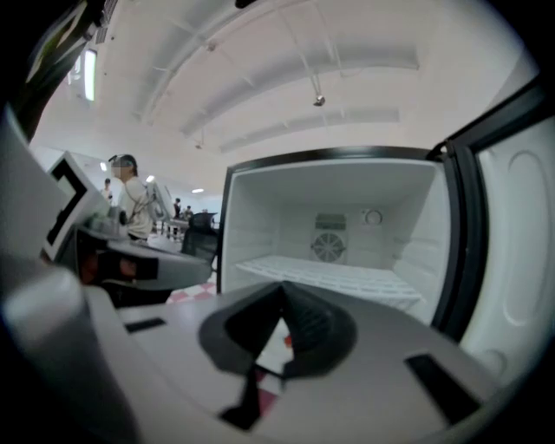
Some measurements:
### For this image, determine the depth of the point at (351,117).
Approx. 2.15 m

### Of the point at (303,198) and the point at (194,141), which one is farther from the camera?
The point at (194,141)

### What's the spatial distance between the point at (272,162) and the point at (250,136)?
Approx. 3.66 m

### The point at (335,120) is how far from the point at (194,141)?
Approx. 3.59 m

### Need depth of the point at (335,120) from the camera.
Approx. 2.31 m

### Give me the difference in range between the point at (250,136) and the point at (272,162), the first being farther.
Approx. 2.88 m

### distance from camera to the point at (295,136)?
Approx. 2.97 m

